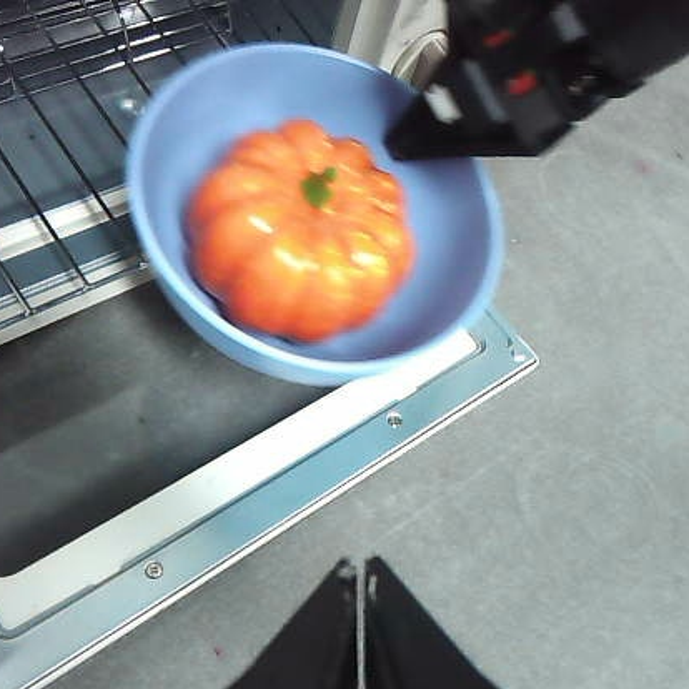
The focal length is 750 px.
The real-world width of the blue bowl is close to 13.9cm.
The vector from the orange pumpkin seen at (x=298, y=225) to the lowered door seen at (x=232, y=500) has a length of 11.3cm.
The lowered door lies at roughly 30.9cm from the camera.
